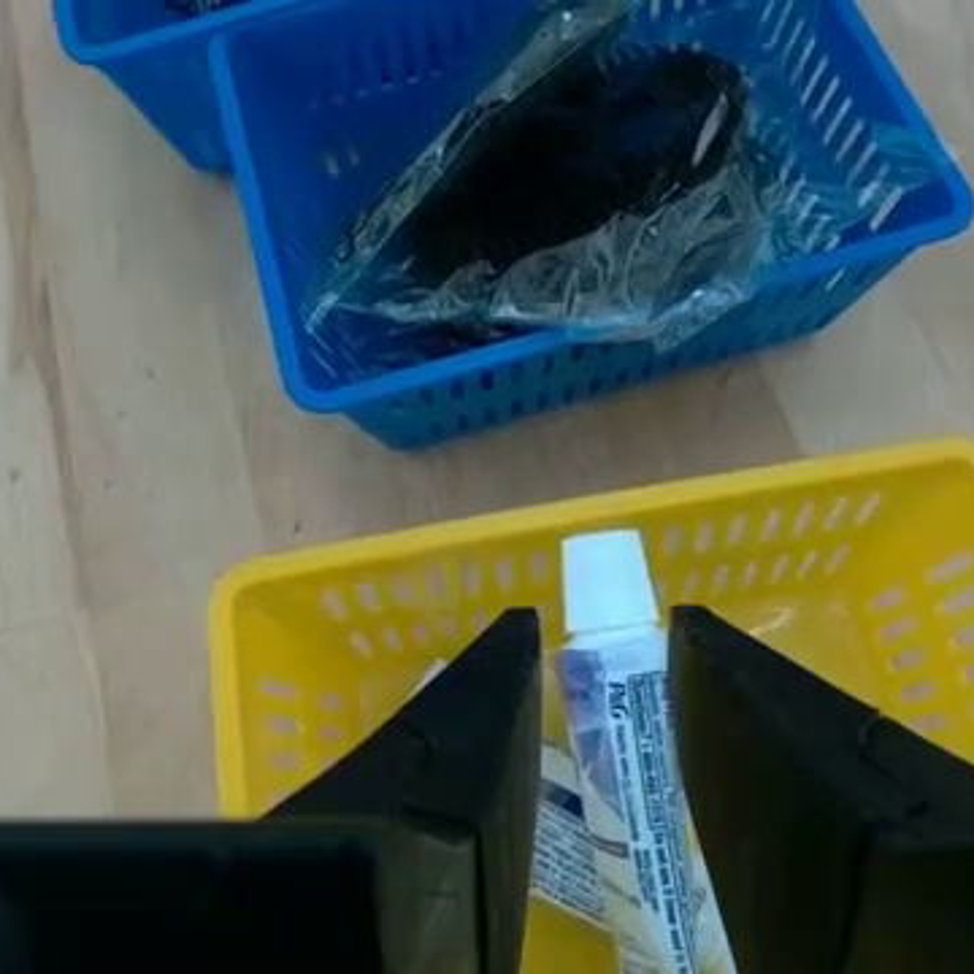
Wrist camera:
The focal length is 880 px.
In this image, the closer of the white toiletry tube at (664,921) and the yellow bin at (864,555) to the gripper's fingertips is the white toiletry tube.
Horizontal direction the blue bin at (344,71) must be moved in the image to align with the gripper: right.
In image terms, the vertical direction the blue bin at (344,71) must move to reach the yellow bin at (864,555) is down.
